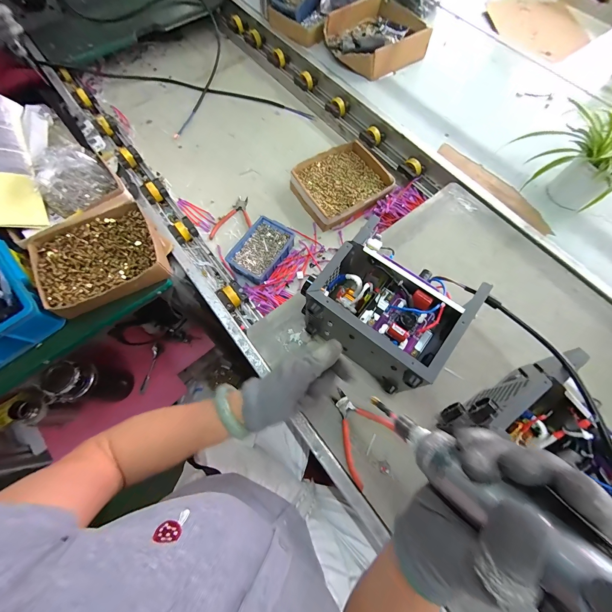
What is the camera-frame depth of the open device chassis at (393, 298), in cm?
47.3
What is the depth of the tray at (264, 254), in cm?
66.2
